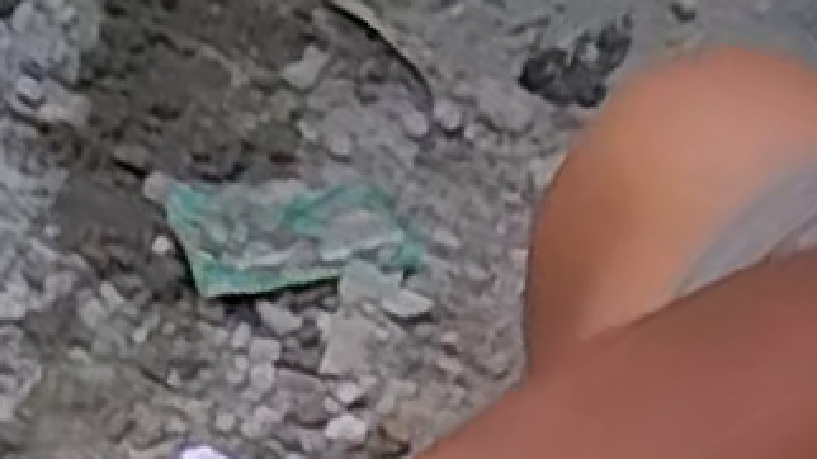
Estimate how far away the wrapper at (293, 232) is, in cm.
111.5
